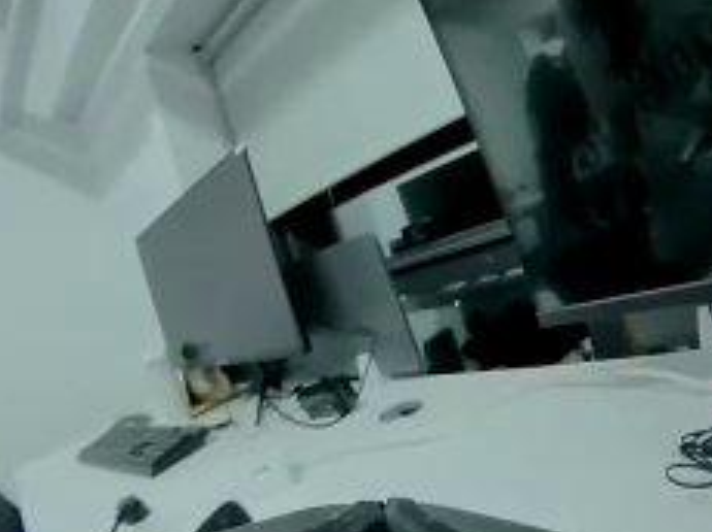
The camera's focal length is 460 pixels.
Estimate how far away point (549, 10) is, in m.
0.330
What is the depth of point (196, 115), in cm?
131.0
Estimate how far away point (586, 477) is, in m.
0.335
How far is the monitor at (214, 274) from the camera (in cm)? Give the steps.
Physical span ~ 34.6 cm
Endpoints: (189, 193), (241, 362)
Span in pixels = sqrt((241 - 189)**2 + (362 - 193)**2) = 177 px
Depth = focal length * physical span / span in pixels = 460 * 34.6 / 177 = 89.9 cm
